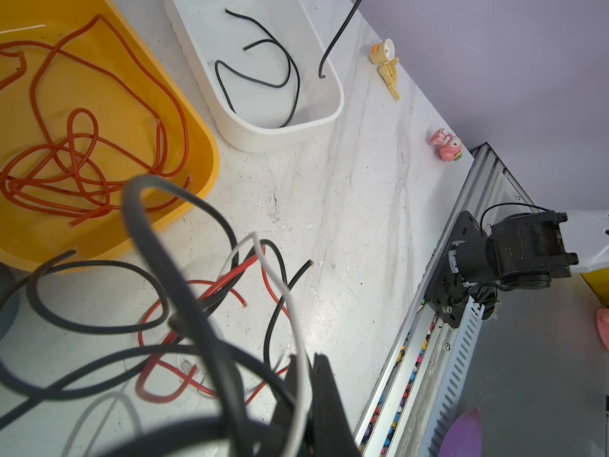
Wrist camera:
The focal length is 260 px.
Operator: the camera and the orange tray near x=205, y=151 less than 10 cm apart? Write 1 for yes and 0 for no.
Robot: 0
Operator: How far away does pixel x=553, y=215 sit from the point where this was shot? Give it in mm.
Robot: Depth: 317 mm.
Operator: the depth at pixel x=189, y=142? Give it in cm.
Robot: The depth is 25.1 cm.
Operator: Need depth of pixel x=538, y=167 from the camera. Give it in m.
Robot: Looks like 0.553 m.
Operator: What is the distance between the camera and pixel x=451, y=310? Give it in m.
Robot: Maybe 0.392 m.
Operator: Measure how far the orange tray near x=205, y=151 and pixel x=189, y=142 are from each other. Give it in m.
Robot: Roughly 0.026 m in a straight line.
